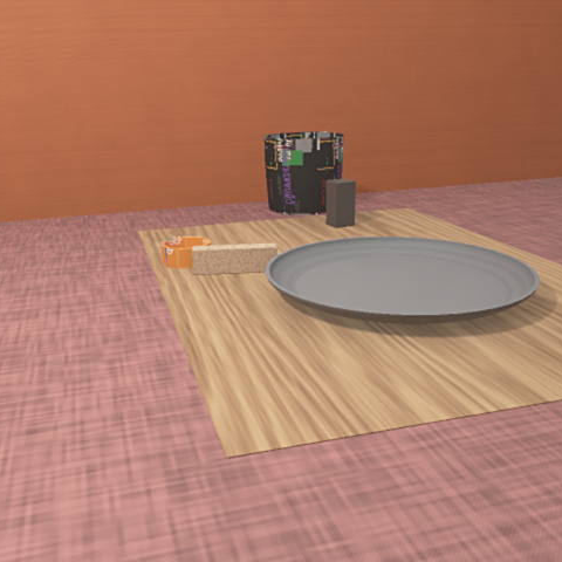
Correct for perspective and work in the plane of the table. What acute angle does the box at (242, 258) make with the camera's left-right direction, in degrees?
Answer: 5
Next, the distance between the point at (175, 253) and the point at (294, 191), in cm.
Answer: 24.8
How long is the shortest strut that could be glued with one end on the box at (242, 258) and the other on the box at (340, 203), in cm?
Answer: 16.0
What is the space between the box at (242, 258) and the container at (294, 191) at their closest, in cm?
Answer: 22.4
